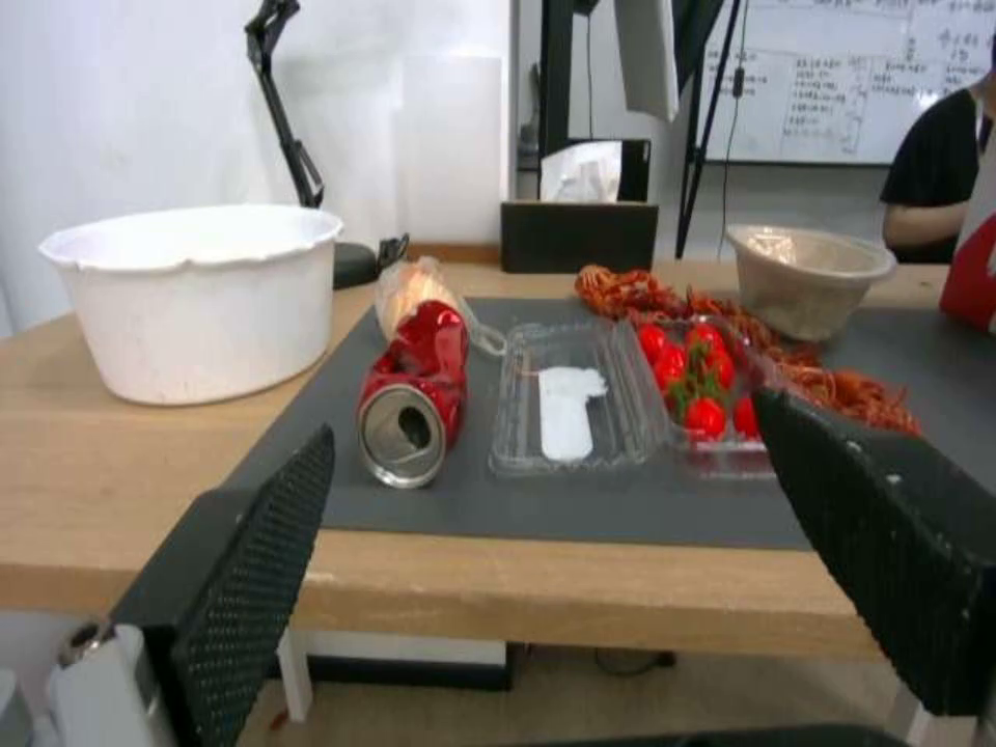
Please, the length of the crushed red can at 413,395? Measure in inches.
Approx. 5.2 in.
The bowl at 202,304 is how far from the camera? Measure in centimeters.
Approx. 37.4 cm.
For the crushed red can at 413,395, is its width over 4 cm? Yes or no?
Yes.
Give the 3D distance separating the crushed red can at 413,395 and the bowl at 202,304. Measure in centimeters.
Approx. 19.5 cm.
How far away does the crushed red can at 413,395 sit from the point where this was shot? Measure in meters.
Approx. 0.292 m.
